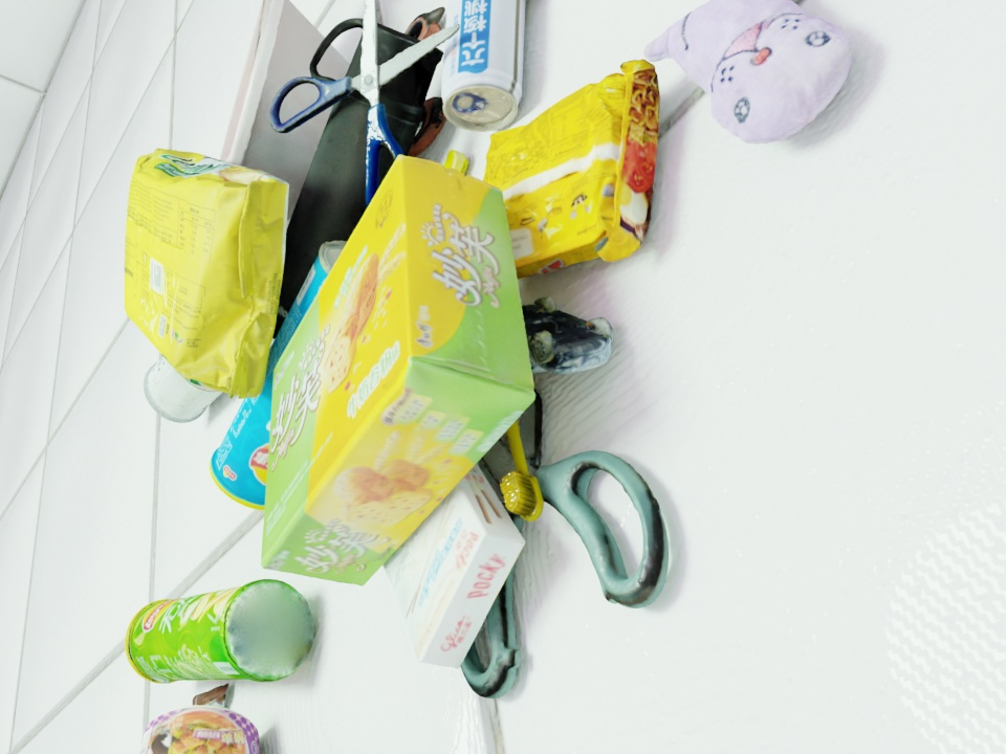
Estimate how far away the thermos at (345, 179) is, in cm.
73.1
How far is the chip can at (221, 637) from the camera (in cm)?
75.3
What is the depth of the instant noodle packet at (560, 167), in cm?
54.4
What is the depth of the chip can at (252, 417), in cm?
71.8
